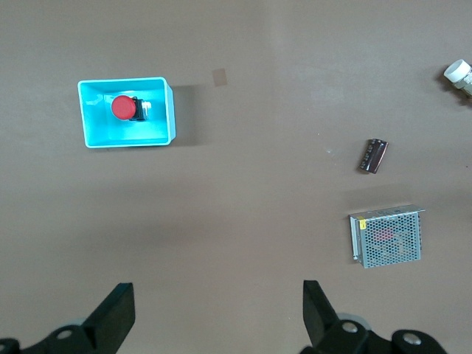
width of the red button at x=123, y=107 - 0.04 meters
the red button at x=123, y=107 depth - 0.45 meters
